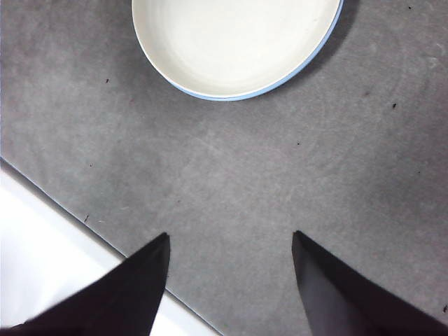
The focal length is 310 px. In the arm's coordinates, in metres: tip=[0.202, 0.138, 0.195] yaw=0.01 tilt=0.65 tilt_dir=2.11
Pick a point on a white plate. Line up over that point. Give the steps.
White plate: pixel (218, 49)
Spot straight below the gripper: (297, 233)
Offset right in the image ≈ -0.071 m
Offset up in the image ≈ 0.180 m
Image right, in the arm's axes = (cos(yaw), sin(yaw)) = (cos(0.01), sin(0.01)) = (1.000, 0.010)
Image up, in the arm's axes = (-sin(yaw), cos(yaw)) = (-0.010, 1.000)
Move = offset right × image right + offset up × image up = -0.071 × (1.000, 0.010) + 0.180 × (-0.010, 1.000) = (-0.073, 0.179) m
Target = tip + move = (0.202, 0.138) + (-0.073, 0.179) = (0.129, 0.317) m
Length of the move = √((-0.073)² + 0.179²) = 0.193 m
Lined up before the move (within 0.02 m)? 0.193 ≥ 0.02, so no
